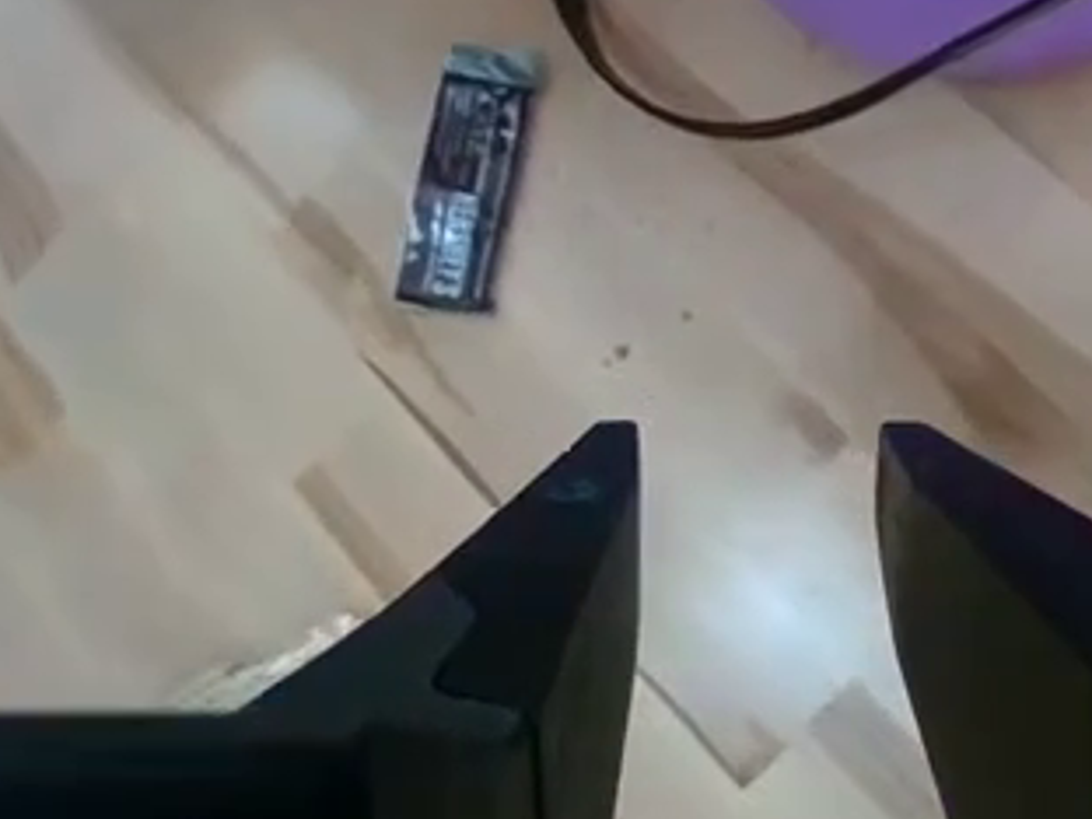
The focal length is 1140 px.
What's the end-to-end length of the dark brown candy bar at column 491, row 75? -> 0.079 m
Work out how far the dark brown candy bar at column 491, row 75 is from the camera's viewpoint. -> 0.341 m
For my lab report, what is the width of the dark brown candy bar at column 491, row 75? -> 0.029 m
